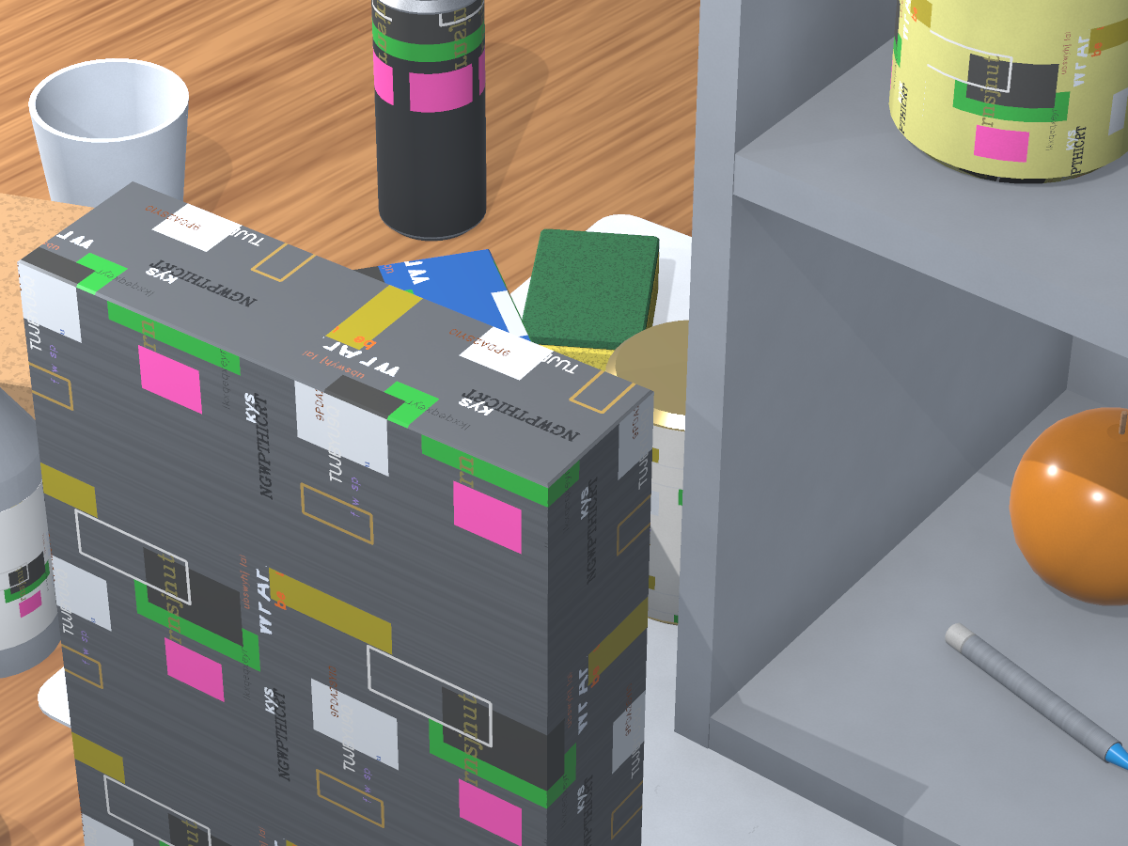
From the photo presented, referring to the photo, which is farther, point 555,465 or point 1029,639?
point 1029,639

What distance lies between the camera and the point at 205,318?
3.266 ft

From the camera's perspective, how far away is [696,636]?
1.27 meters

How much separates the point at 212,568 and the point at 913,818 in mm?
336

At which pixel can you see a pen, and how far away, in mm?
[1037,696], 1290 mm

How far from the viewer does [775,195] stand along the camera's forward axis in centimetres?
112.9

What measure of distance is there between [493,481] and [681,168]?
0.72m

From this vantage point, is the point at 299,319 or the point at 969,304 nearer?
the point at 299,319

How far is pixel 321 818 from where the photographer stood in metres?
1.08

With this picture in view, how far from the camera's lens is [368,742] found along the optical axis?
3.424ft

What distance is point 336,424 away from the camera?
0.97m

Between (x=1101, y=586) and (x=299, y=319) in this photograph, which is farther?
(x=1101, y=586)

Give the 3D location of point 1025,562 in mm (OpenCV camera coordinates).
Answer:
(193, 59, 1370)

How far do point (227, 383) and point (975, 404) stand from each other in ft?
1.59

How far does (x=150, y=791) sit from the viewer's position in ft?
3.71

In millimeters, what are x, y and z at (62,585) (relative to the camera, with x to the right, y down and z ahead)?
(-169, 55, 1097)

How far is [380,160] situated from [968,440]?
0.34 meters

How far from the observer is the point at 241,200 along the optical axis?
161.8 cm
